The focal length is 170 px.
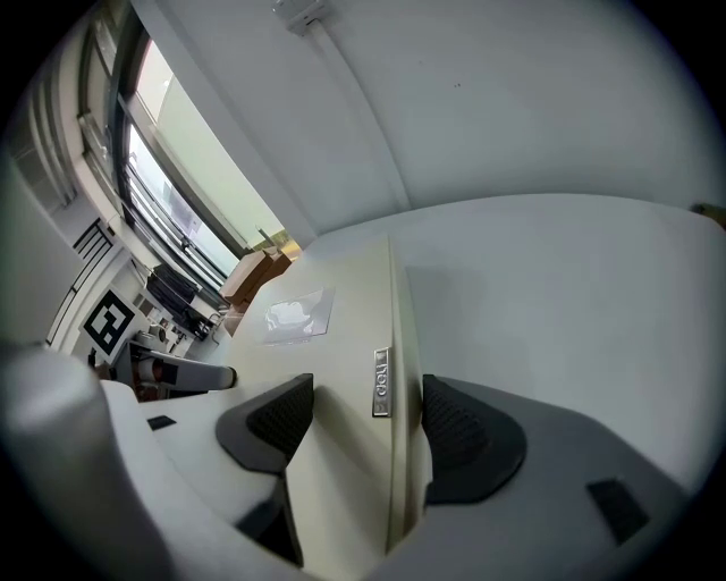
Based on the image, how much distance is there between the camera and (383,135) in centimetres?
26.7

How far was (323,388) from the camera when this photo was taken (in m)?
0.10

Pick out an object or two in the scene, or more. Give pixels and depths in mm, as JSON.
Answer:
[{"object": "small metal label", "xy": [381, 381], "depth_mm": 84}, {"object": "folder", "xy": [329, 329], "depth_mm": 118}]

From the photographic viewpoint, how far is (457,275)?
18.9 centimetres

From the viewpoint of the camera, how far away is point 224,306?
95.40 inches

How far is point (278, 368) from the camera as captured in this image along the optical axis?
0.12m

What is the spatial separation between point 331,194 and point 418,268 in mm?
316

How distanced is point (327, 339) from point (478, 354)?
0.13 metres

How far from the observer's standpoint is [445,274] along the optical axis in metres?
0.20

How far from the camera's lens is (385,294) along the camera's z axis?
0.384 ft

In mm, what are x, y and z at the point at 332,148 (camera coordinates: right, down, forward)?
(-66, -310, 307)

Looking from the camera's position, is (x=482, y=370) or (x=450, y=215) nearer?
(x=482, y=370)

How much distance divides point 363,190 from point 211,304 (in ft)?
11.43

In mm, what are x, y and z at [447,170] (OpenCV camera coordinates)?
(170, -243, 285)

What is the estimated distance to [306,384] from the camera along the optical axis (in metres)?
0.09

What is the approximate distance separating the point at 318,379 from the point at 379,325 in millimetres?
53

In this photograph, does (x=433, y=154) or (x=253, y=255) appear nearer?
(x=433, y=154)
